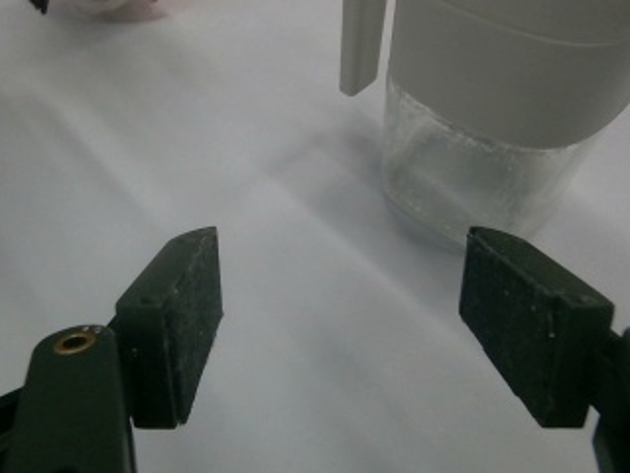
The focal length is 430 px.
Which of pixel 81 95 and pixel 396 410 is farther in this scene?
pixel 81 95

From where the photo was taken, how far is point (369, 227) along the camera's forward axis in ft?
0.65

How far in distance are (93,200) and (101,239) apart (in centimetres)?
2.8

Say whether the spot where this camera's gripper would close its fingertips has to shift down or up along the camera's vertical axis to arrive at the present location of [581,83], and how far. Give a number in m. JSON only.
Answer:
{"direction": "up", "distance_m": 0.046}

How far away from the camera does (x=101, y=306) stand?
189 millimetres

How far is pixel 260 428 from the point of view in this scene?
0.509 feet

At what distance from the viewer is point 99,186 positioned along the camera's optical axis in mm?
229

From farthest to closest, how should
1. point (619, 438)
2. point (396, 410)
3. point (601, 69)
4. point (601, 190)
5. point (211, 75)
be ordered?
point (211, 75), point (601, 190), point (396, 410), point (601, 69), point (619, 438)

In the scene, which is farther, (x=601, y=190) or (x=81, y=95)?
(x=81, y=95)

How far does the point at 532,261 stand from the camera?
83mm

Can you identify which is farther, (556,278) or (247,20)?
(247,20)

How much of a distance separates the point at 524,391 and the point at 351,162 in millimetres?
159

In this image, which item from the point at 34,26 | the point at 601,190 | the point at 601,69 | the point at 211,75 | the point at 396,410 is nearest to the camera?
the point at 601,69

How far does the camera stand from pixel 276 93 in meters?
0.26

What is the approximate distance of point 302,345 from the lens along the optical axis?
17.1 centimetres

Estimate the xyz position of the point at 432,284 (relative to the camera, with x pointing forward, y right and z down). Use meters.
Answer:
(0.181, 0.049, 0.020)

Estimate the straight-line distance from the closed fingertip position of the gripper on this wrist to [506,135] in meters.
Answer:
0.06

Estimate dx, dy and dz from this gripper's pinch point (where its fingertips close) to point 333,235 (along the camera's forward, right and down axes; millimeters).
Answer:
(86, 2, -7)

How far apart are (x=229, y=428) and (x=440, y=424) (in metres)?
0.08

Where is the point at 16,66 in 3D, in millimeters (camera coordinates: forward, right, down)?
(299, -212, -121)

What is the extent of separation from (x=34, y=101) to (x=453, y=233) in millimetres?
273

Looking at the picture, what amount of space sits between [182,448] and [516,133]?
0.15 m

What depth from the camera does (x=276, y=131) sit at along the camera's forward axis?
23.9cm

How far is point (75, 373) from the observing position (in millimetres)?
60

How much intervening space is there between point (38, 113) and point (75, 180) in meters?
0.07

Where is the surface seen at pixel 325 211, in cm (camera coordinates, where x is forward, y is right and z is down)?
(20.7, 0.5, -1.2)

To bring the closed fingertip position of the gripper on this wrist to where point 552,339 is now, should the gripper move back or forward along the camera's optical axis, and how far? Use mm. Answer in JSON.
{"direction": "back", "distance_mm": 41}
